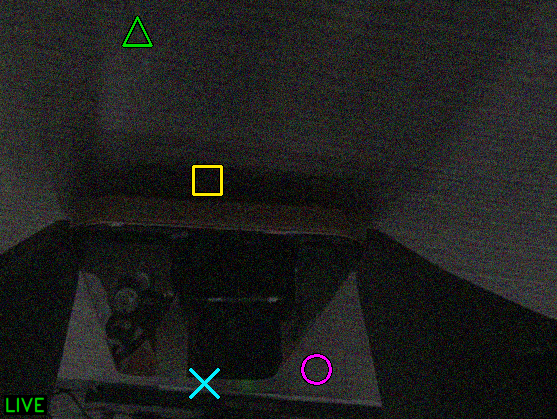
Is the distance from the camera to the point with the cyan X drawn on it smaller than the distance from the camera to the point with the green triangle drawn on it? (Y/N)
N
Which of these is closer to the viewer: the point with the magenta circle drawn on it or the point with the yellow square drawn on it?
The point with the yellow square drawn on it
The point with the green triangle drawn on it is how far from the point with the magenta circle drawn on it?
Around 22.9 cm
